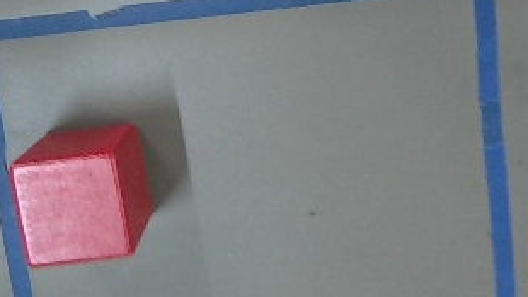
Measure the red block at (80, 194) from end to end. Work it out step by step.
Real size ≈ 6.3 cm
Opposite edges: (17, 204), (148, 185)
Apparent size = sqrt((148 - 17)^2 + (204 - 185)^2) = 132 px
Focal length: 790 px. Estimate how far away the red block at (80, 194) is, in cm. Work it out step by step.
Distance = focal length * real size / apparent size = 790 * 6.3 / 132 = 37.7 cm
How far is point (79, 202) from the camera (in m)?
0.35
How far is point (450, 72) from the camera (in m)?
0.38
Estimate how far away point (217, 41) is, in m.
0.38
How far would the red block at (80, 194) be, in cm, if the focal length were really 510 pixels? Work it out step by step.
Distance = focal length * real size / apparent size = 510 * 6.3 / 132 = 24.3 cm
